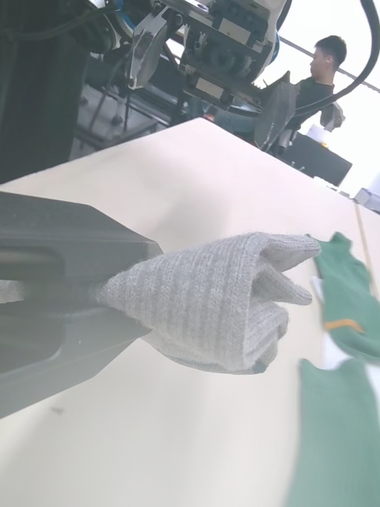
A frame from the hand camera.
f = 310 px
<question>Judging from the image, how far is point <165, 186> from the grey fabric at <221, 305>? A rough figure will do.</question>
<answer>337 millimetres</answer>
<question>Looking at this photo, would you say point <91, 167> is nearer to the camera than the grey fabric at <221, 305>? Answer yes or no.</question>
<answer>no</answer>
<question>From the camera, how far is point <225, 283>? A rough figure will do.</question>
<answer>56 millimetres</answer>
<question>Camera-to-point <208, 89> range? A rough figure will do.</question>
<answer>236 millimetres</answer>
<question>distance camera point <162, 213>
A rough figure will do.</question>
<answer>330 millimetres</answer>
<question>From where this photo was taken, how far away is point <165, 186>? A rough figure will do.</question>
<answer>378 millimetres</answer>
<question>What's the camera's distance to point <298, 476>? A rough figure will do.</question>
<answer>182 millimetres</answer>
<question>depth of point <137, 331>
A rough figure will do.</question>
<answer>71 millimetres</answer>
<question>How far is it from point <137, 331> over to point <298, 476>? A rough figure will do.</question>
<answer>177 millimetres</answer>
